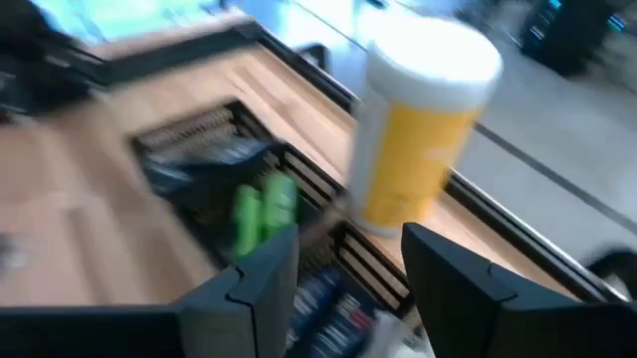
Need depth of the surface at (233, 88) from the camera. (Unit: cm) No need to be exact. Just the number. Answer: 56
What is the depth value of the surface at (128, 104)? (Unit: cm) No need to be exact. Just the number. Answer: 51
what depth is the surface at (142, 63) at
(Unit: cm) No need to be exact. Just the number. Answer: 56
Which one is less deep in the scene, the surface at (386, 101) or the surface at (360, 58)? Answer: surface at (386, 101)
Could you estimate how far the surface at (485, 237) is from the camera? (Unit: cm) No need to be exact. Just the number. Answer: 39
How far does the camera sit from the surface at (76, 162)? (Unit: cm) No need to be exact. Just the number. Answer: 43
